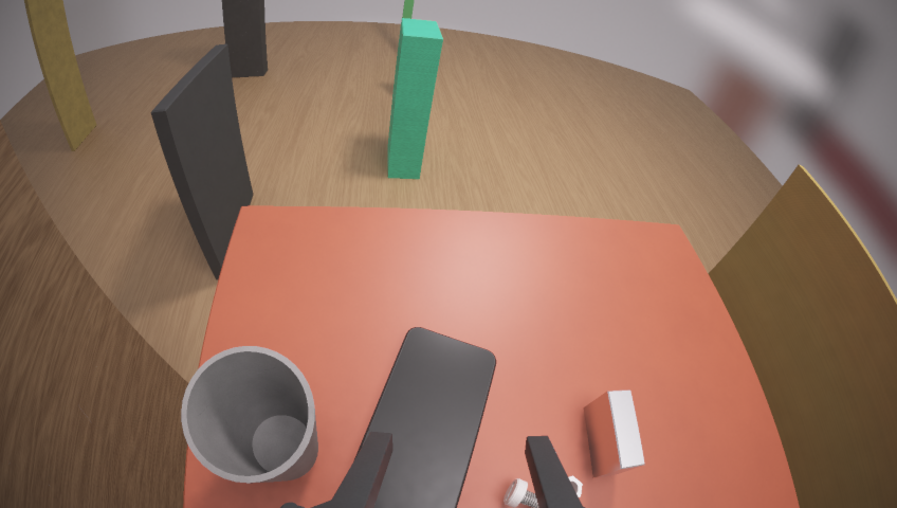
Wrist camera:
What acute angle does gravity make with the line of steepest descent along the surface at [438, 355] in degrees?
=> 90 degrees
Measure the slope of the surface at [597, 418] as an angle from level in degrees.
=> 90 degrees
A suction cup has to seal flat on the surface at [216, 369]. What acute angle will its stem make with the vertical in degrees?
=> 82 degrees
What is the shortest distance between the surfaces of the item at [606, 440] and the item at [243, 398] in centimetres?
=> 18 cm
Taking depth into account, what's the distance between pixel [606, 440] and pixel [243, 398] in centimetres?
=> 23 cm
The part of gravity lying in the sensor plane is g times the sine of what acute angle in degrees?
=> 41 degrees
